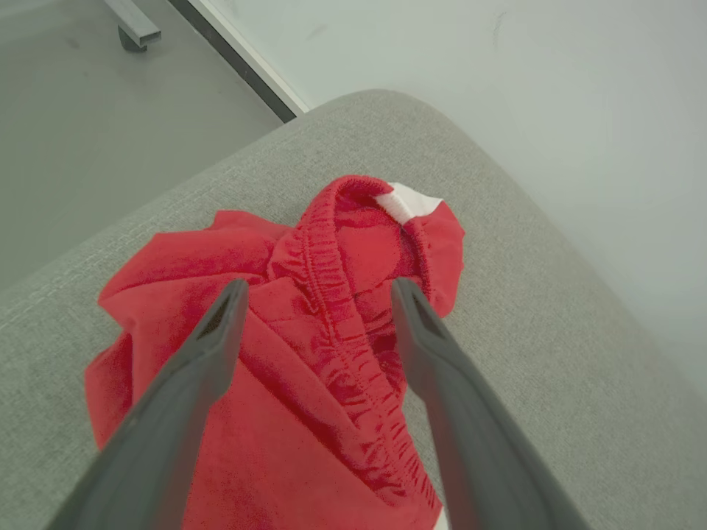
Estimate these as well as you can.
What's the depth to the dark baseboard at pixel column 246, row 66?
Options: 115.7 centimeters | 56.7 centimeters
56.7 centimeters
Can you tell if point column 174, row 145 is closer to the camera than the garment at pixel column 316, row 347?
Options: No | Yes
No
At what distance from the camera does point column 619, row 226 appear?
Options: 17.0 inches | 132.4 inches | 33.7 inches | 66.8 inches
17.0 inches
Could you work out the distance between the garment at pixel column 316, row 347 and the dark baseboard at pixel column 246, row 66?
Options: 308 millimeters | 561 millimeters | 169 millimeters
561 millimeters
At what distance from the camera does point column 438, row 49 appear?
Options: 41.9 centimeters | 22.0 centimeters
41.9 centimeters
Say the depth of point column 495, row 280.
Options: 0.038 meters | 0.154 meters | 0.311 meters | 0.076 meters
0.311 meters
